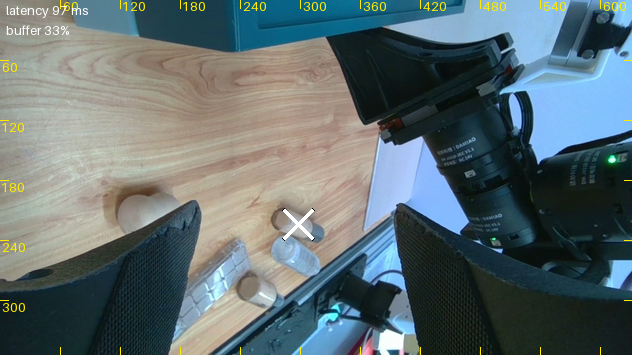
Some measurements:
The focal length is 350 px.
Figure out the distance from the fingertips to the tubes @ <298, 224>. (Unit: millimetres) My estimate: 350 mm.
